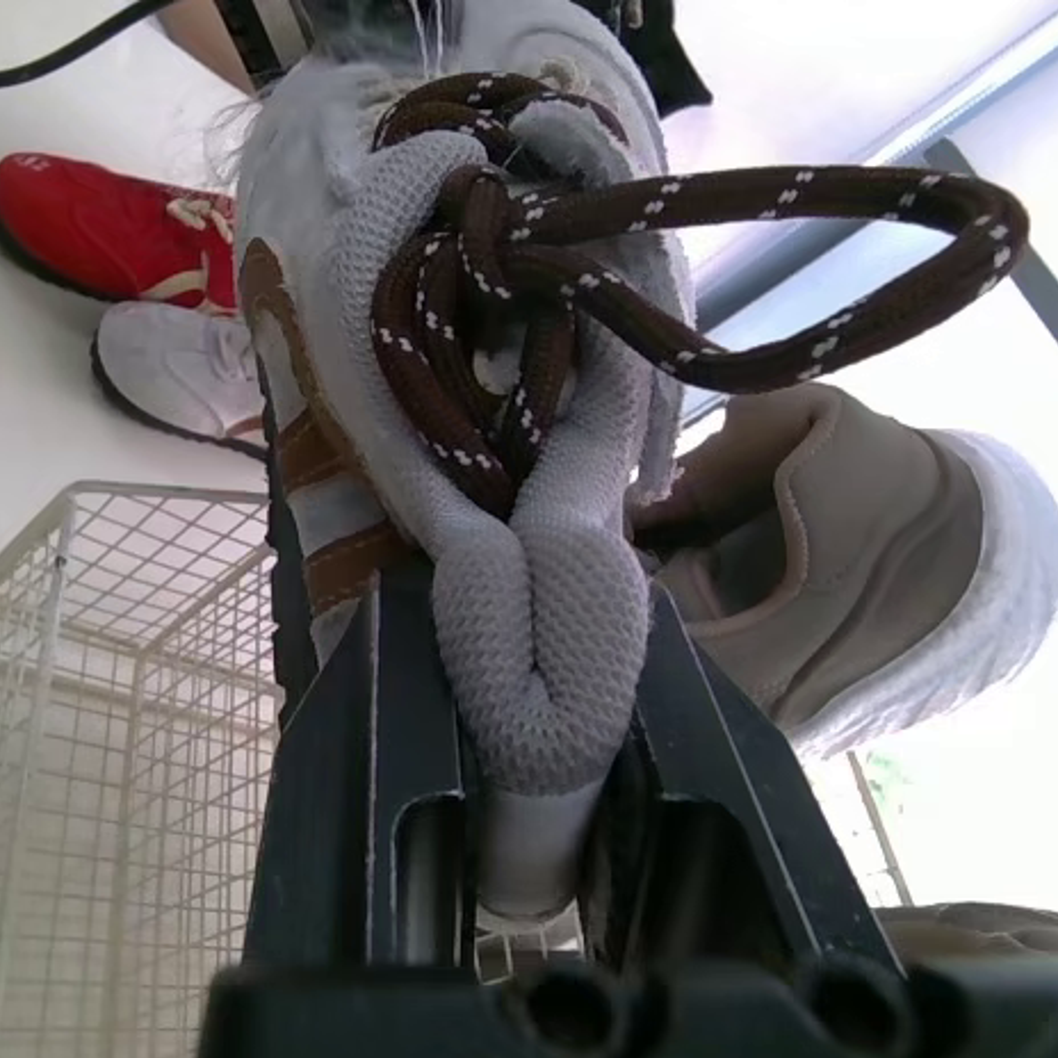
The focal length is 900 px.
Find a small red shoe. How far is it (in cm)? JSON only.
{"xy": [101, 233], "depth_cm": 43.9}
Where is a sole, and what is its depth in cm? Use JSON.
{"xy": [1013, 598], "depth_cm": 23.5}
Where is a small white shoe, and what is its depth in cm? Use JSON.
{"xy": [178, 365], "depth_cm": 43.5}
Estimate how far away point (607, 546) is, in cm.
6.7
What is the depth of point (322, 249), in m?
0.080
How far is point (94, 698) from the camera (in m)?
0.359
